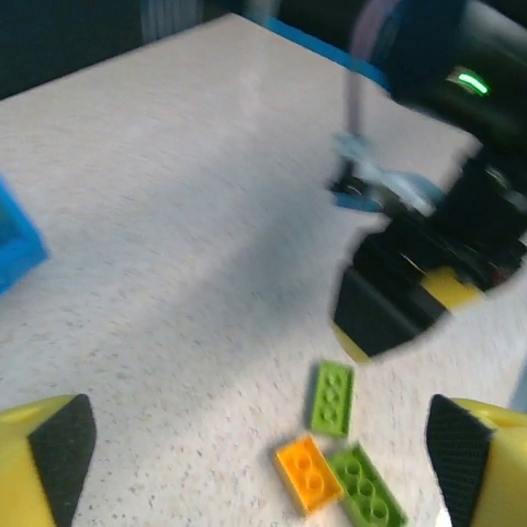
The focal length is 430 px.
### Is a finger opening of 0.02m too small for the orange lego at column 314, row 488? Reply YES or NO.
YES.

### Which way does the green brick at column 370, row 505 need to move, left or right, to be horizontally centred in the photo?
left

### In camera terms, the target is the orange lego at column 314, row 488: what left/right, up/down and forward/back move should the green brick at column 370, row 505 make to get there? [m] Count right and up and forward as positive.
(-0.039, 0.009, 0.007)

